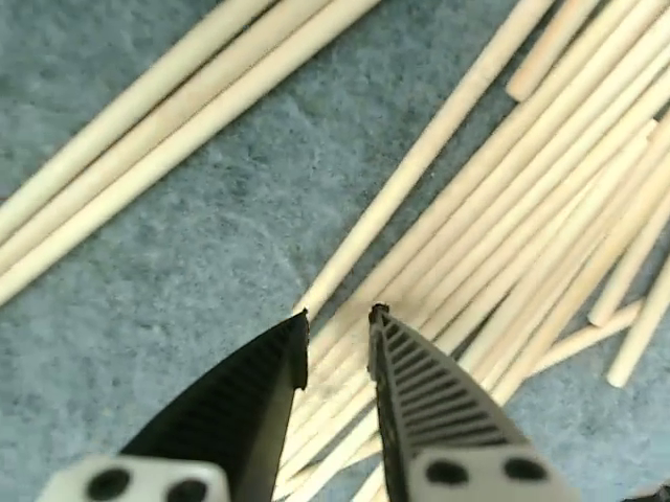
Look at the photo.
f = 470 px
nearest to cam (the surface at [429, 475]|the surface at [617, 39]): the surface at [429, 475]
camera range to the surface at [598, 232]: 13 cm
the surface at [141, 200] z-depth: 12 cm
the surface at [214, 97] distance from viewpoint: 10 cm
shallower of the surface at [269, 401] and the surface at [439, 299]: the surface at [269, 401]
line length the surface at [429, 475] to the surface at [214, 97]: 8 cm
